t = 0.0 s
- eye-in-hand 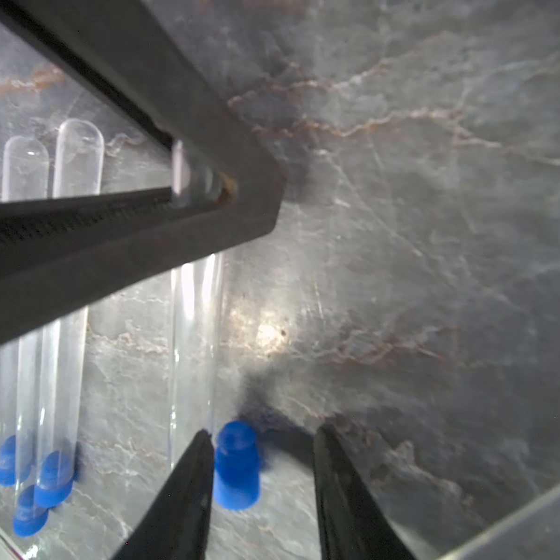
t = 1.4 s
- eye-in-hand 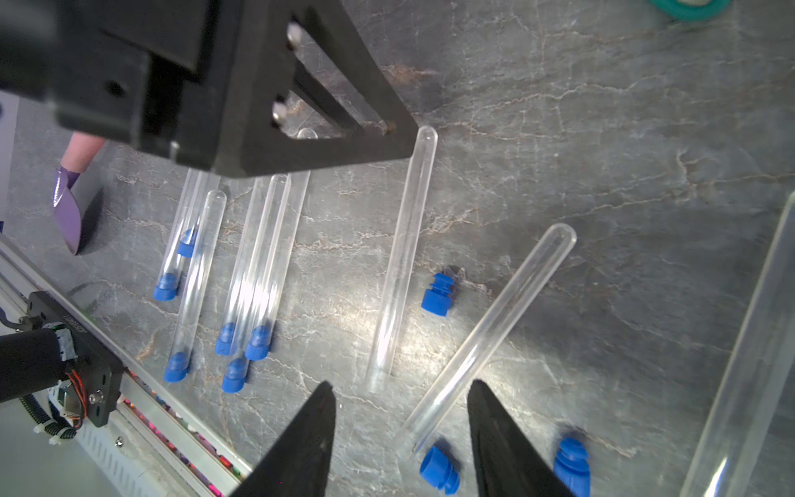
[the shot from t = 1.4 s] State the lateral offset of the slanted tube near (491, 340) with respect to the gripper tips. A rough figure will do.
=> Something like 2 in to the right.
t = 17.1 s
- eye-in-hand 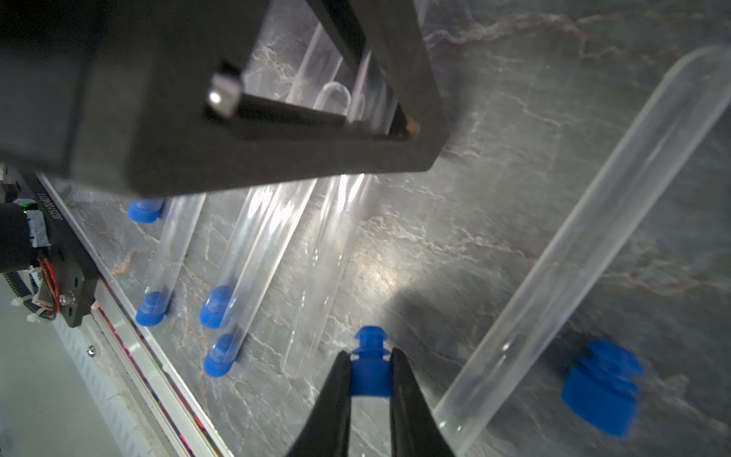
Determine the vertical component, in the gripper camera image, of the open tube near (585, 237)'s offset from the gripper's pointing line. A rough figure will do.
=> Approximately 2 in up.
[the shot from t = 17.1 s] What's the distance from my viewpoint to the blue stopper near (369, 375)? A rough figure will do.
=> Roughly 3 in from the viewpoint.
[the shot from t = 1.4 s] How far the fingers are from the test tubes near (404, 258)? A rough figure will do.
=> The test tubes near (404, 258) is 4 in away.
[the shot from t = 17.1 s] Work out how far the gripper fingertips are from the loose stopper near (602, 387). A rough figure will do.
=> Distance is 3 in.
